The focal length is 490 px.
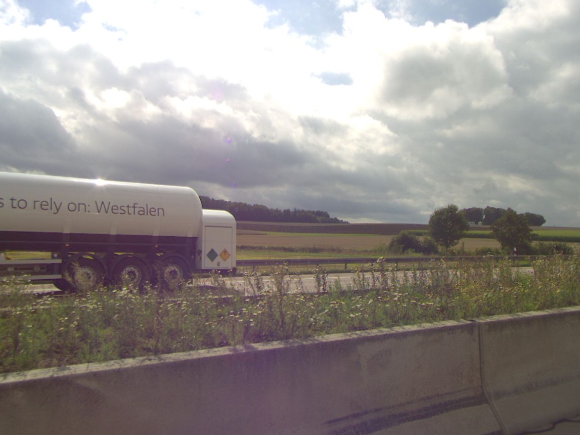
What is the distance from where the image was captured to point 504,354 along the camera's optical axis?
4.13 meters

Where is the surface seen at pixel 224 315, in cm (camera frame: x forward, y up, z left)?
(336, -66, 46)

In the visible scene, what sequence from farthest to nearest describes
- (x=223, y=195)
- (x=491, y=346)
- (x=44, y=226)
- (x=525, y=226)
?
(x=525, y=226)
(x=223, y=195)
(x=44, y=226)
(x=491, y=346)

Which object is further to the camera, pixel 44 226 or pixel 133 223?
pixel 133 223

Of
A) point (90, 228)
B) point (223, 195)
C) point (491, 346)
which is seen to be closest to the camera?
point (491, 346)

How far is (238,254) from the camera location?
16.0 meters

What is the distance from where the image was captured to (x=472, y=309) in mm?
4227

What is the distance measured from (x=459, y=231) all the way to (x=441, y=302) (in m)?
74.8

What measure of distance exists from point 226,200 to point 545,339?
1247cm

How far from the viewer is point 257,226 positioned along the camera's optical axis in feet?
54.2

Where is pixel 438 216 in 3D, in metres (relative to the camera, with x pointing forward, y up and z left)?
(74.19, 0.07, -21.44)

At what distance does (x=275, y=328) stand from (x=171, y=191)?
41.3 feet

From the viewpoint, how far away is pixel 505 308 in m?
4.50

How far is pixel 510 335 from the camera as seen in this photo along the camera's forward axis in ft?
13.7

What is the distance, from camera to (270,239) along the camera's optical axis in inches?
659

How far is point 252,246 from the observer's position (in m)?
16.4

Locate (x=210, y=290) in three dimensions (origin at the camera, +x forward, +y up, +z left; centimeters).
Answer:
(484, -71, 81)

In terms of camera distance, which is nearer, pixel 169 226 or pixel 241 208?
pixel 169 226

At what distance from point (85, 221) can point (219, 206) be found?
4303 mm

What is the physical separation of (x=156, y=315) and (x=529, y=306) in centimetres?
339

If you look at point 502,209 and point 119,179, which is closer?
point 119,179

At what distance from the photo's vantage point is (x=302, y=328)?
3121mm

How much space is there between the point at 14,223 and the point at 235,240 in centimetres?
677
